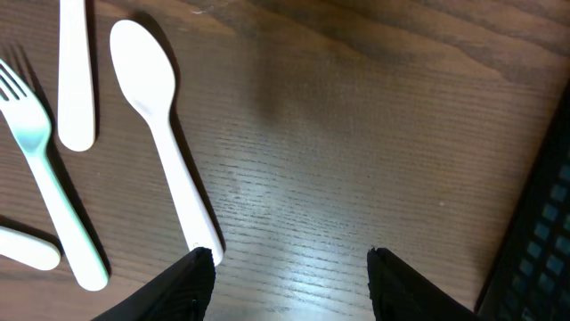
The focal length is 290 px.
Question: Checking alignment with the fork: does the arm go left or right?
Answer: Left

Question: How long is a straight line from the fingertips to the white spoon at pixel (27, 249)?
Answer: 0.210 m

Question: Would the gripper still be short of the fork after advancing 0.14 m in the direction it points?
Answer: No

